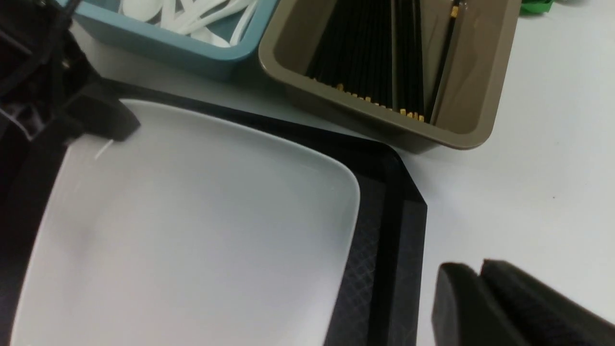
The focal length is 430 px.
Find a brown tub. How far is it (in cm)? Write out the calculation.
Location: (480, 129)
Edge pixels: (268, 74), (505, 74)
Span in the image = 505 - 268 = 237 px
Real span ≈ 23.4 cm
Depth = focal length * real span / span in the image = 430 * 23.4 / 237 = 42.5 cm
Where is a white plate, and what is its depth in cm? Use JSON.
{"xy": [192, 231], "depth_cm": 40.3}
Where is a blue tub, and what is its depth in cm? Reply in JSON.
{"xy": [168, 48], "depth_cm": 41.9}
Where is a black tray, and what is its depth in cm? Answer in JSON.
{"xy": [385, 250], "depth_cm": 43.7}
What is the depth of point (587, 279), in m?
0.462
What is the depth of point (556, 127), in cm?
53.2
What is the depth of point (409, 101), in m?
0.494
